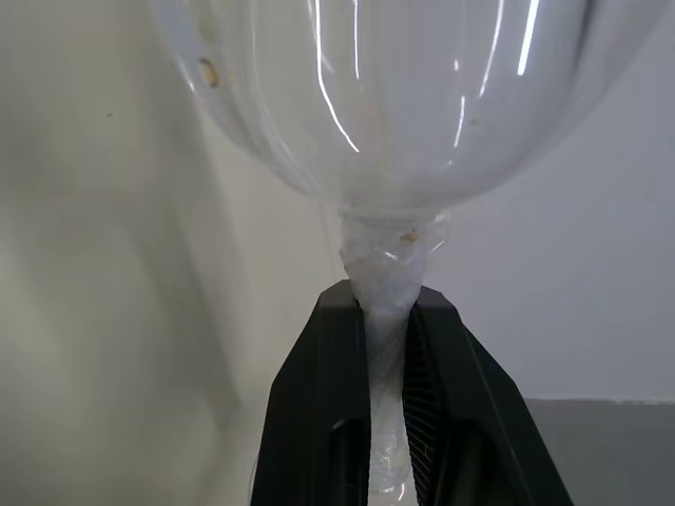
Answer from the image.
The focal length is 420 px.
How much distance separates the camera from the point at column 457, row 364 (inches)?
The depth is 2.6 inches.
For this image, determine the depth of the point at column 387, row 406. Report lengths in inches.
That's 3.2 inches.
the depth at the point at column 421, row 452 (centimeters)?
The depth is 7.1 centimeters.
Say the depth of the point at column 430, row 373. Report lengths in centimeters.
Depth: 6.6 centimeters.
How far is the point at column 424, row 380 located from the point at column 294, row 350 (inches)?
About 0.9 inches, straight-line.
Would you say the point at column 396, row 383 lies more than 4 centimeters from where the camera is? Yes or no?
Yes
